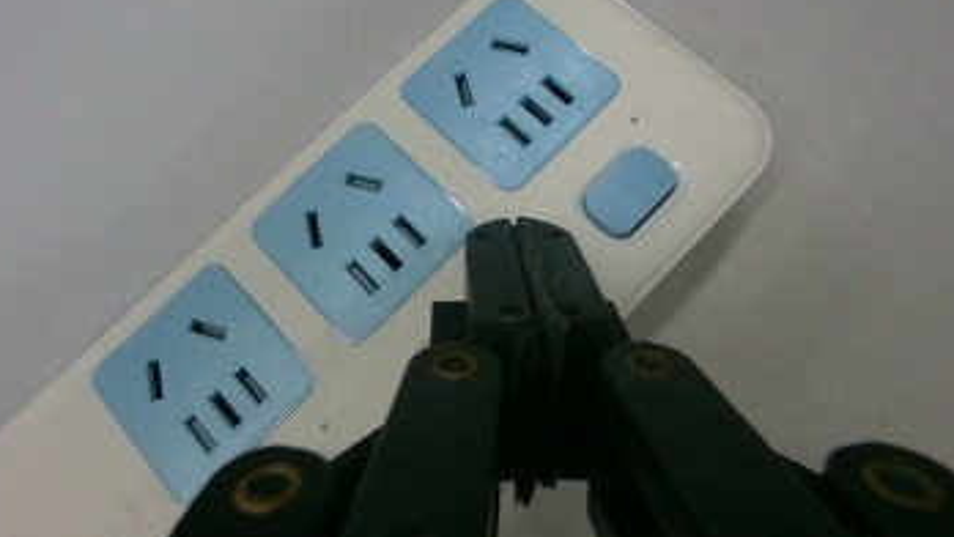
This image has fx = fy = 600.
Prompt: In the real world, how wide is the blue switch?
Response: Approximately 1.3 cm.

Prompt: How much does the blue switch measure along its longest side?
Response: Approximately 1.8 cm.

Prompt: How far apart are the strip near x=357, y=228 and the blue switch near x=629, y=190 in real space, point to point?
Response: Approximately 5.5 cm.

